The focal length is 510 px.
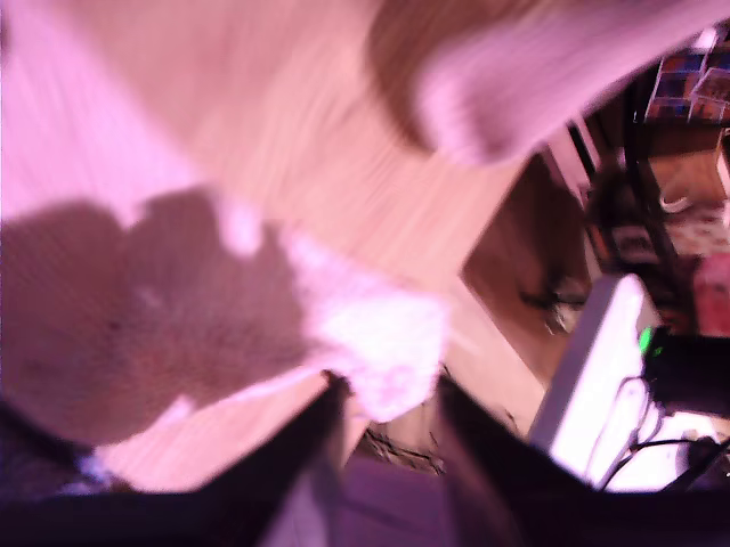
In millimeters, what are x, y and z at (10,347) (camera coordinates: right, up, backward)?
(-99, -18, -142)

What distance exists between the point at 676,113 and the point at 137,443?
1176 mm

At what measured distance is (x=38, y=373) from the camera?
0.477ft

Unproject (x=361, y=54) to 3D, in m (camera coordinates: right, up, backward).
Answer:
(-0.005, 0.099, -0.226)

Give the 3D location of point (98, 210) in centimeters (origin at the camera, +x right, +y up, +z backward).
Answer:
(-8.3, 2.1, -15.6)

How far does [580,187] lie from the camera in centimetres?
159.0

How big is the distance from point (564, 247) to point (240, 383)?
1.67 meters

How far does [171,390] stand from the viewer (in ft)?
0.58

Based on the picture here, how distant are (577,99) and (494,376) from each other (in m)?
1.38

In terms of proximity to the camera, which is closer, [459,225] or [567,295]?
[459,225]

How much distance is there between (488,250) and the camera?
1458 mm

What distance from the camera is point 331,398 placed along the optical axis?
0.12 m

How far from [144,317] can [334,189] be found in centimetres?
9.3

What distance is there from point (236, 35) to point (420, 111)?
97 millimetres

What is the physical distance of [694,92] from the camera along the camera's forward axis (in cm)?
101.4

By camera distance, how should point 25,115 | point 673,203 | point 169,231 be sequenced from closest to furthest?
point 25,115
point 169,231
point 673,203

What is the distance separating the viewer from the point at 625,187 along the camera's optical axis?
1.23m

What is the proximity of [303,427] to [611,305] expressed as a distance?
34.7 cm

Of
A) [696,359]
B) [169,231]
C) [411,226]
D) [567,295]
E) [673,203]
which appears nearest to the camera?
[169,231]

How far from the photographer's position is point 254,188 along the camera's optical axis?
0.20m

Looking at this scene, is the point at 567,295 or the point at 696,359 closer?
the point at 696,359

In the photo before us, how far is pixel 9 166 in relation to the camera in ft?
0.46

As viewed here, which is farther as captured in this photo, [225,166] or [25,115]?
[225,166]
